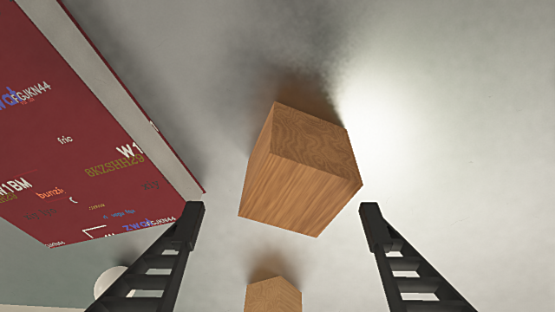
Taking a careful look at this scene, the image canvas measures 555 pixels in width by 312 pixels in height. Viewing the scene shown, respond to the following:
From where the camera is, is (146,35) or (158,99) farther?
(158,99)

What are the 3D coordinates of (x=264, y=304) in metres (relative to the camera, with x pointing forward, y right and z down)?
(0.284, -0.014, 0.160)

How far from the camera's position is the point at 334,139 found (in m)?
0.155

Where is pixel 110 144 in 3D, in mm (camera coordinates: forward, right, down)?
(155, -98, -7)

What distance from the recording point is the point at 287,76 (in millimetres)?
151

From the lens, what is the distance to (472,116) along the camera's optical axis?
0.162 m

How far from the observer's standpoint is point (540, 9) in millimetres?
125

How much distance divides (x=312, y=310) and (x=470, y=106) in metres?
0.315

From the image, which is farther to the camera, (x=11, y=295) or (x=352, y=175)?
(x=11, y=295)

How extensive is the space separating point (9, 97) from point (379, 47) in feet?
0.639

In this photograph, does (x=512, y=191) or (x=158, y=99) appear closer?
(x=158, y=99)

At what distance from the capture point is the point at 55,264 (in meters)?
0.301

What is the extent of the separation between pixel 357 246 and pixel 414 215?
63mm

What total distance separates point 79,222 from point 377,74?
0.782 ft

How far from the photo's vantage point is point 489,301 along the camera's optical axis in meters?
0.316

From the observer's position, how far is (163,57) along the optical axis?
0.146 m

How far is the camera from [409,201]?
0.695 ft
